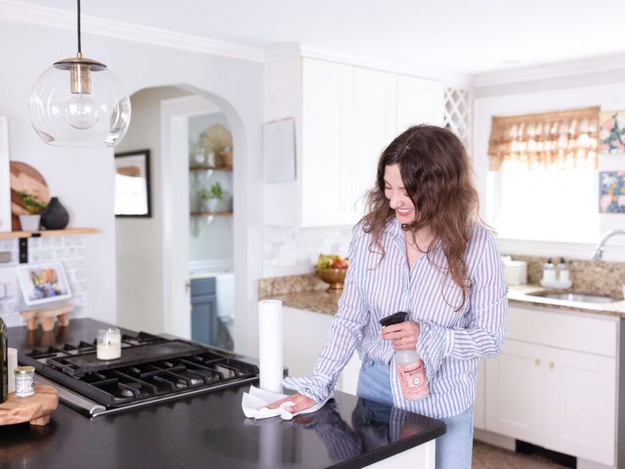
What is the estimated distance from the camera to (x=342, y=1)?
283 cm

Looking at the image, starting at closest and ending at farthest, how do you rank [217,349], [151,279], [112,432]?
[112,432] < [217,349] < [151,279]

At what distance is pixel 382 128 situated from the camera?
412cm

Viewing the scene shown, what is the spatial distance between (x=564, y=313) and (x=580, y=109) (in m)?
1.44

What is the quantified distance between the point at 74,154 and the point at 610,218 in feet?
10.3

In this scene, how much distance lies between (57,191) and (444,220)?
6.94 feet

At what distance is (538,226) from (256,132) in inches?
80.8

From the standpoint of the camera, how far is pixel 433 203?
176 centimetres

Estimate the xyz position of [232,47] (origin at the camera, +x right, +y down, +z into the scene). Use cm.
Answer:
(-45, -105, 372)

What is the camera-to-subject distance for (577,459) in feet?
11.9

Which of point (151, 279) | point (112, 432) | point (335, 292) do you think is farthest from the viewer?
point (151, 279)

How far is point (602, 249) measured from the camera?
378 centimetres

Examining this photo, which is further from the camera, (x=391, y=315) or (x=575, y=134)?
(x=575, y=134)

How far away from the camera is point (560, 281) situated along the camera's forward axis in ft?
13.7

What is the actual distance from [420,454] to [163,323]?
3481 millimetres

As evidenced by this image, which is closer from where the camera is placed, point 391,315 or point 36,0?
point 391,315

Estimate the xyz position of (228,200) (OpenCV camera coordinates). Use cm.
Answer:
(-71, -29, 557)

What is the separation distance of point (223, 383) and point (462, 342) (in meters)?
0.77

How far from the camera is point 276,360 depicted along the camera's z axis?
1.92m

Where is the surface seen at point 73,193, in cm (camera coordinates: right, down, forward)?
(-117, -20, 323)

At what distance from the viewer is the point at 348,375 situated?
351 cm

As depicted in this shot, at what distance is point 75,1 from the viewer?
2827 mm

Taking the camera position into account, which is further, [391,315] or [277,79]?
[277,79]
